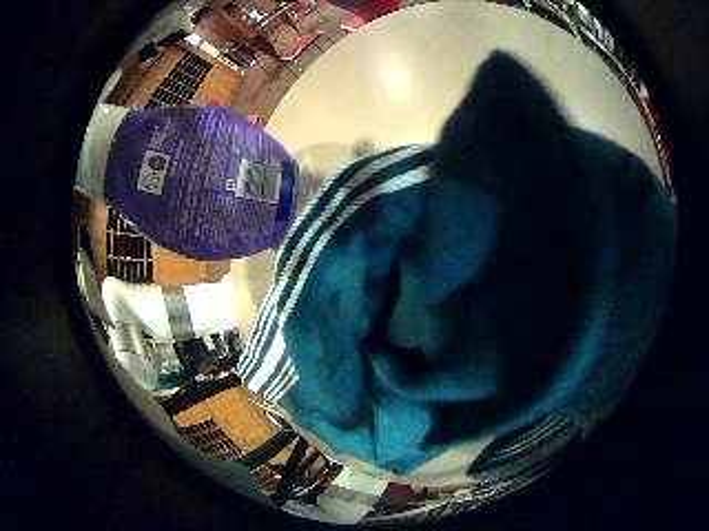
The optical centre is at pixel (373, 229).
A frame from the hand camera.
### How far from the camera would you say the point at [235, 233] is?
88 mm

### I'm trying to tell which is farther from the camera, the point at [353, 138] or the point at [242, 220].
The point at [353, 138]

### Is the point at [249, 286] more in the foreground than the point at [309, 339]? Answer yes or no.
No

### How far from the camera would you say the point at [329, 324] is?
68 mm

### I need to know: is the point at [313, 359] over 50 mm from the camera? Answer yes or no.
Yes

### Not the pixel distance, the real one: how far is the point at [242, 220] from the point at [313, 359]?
96 mm

